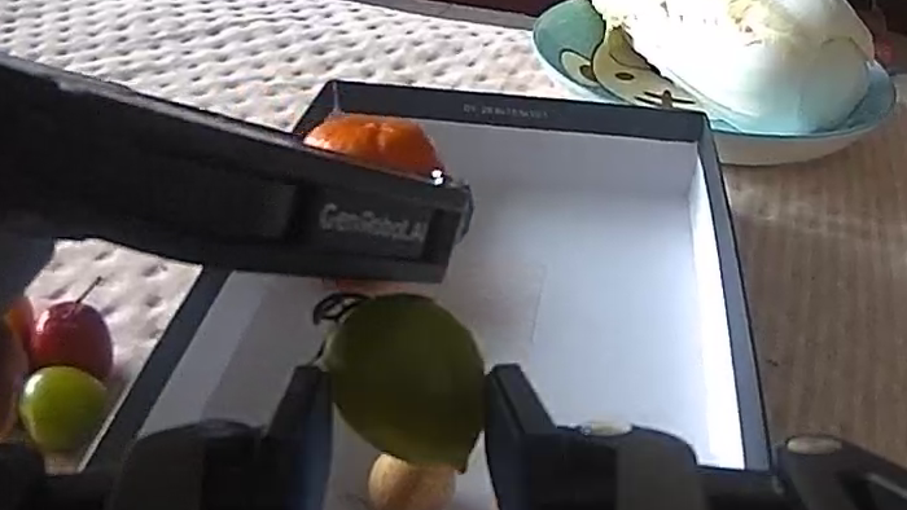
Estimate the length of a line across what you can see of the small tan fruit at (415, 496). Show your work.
Real size ≈ 2.3 cm
Endpoints: (367, 487), (447, 502)
Size in the image = √((447 - 367)² + (502 - 487)²) = 81 px
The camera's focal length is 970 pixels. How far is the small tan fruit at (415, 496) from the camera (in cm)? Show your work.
Depth = focal length · real size / size in the image = 970 · 2.3 / 81 = 27.5 cm
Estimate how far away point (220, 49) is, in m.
0.588
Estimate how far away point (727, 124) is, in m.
0.475
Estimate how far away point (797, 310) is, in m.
0.362
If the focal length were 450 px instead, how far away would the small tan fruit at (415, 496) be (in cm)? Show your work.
Depth = focal length · real size / size in the image = 450 · 2.3 / 81 = 12.8 cm
